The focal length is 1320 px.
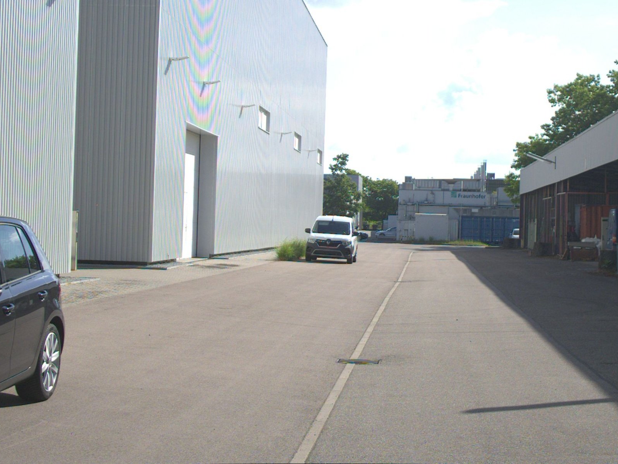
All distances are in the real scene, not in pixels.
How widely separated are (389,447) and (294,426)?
1.20m

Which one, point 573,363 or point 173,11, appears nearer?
point 573,363

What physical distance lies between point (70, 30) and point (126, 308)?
27.6 feet

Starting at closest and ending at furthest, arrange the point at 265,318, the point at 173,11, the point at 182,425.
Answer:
the point at 182,425 < the point at 265,318 < the point at 173,11

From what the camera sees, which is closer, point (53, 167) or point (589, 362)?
point (589, 362)

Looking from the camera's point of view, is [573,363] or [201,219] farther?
[201,219]

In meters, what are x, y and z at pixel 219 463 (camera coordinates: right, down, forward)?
(-0.59, 1.51, 8.70)

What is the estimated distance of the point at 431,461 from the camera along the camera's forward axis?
347 inches

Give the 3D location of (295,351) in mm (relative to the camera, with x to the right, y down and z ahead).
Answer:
(-167, 1455, 16272)

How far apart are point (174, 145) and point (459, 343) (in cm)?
2134

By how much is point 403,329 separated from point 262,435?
10.1 metres

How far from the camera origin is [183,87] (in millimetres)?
38700

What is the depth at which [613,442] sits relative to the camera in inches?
368

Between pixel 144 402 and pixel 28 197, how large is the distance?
549 inches

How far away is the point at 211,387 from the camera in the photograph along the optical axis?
12.3 metres

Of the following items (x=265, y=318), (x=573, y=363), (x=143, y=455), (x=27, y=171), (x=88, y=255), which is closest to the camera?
(x=143, y=455)

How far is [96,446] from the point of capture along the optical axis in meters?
8.98

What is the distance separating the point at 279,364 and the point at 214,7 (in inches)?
1196

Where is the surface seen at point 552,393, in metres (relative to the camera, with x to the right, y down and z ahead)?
(2.22, 1.46, 12.07)

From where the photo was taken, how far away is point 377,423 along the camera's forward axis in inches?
418

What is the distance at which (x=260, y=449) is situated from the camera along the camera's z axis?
924 centimetres

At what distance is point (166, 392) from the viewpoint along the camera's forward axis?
38.8 ft

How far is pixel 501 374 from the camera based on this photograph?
13.8m
